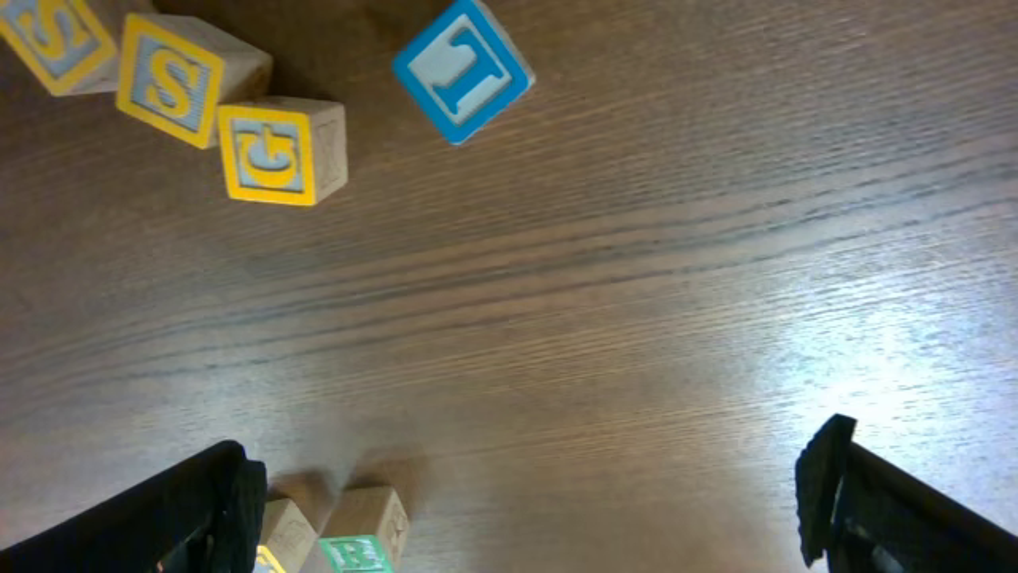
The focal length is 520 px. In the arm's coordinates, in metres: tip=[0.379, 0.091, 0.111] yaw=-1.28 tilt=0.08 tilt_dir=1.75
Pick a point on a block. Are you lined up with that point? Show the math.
Block: at (193, 70)
Going straight down, the gripper lands at: (531, 250)
Error right in the picture ≈ -0.102 m
Error up in the picture ≈ 0.066 m
Picture right, in the arm's axes = (cos(yaw), sin(yaw)) = (cos(-1.28), sin(-1.28)) = (0.287, -0.958)
Picture up, in the arm's axes = (-sin(yaw), cos(yaw)) = (0.958, 0.287)
Move = error right × picture right + error up × picture up = -0.102 × (0.287, -0.958) + 0.066 × (0.958, 0.287) = (0.034, 0.117) m
Target = tip + move = (0.379, 0.091) + (0.034, 0.117) = (0.413, 0.208) m
Distance to move = √(0.034² + 0.117²) = 0.122 m
Lined up (within 0.02 m)? 0.122 ≥ 0.02, so no
